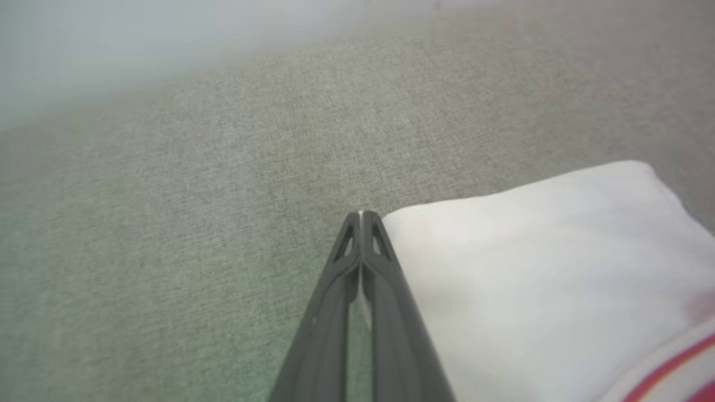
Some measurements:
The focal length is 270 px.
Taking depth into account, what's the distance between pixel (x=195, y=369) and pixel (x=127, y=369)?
That's roughly 2.7 cm.
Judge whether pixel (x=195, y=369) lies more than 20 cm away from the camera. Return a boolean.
false
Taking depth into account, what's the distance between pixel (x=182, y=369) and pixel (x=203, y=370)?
My estimate is 0.8 cm.
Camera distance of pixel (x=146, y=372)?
I'd say 9.2 cm.
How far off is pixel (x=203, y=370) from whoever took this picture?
About 9.2 cm.
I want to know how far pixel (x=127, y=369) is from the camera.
9.3 cm or so.
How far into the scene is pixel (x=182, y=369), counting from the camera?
9.2 cm or so.
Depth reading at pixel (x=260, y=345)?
I'd say 9.6 cm.
